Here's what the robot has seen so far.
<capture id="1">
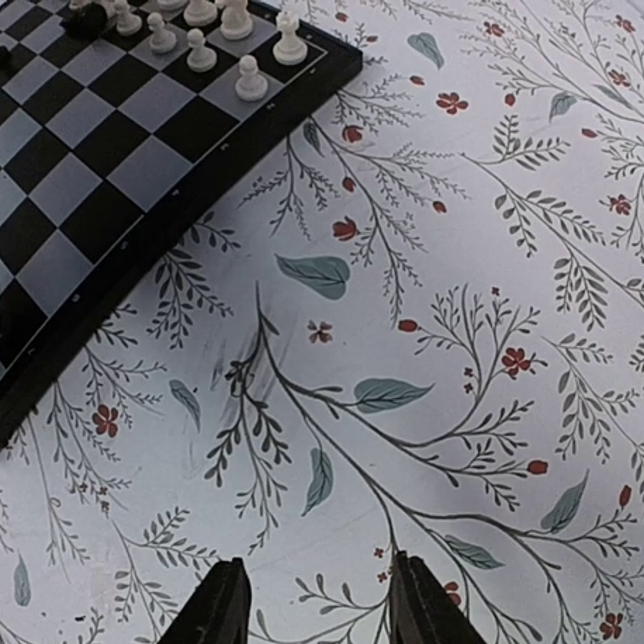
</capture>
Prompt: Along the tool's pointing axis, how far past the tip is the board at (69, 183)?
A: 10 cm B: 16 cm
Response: B

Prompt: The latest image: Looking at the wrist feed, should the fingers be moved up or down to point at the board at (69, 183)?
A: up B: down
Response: A

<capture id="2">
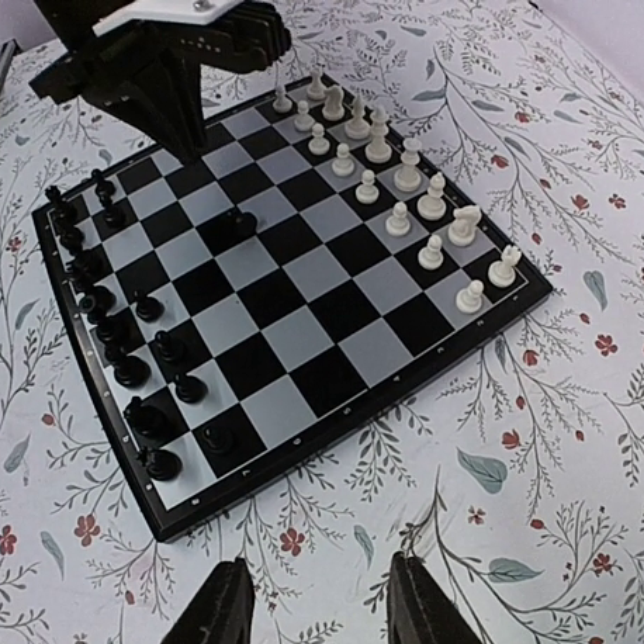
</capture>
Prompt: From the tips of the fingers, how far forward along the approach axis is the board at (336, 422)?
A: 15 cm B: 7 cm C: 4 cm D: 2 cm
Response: A

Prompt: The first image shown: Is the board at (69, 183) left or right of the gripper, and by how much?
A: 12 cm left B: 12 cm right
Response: A

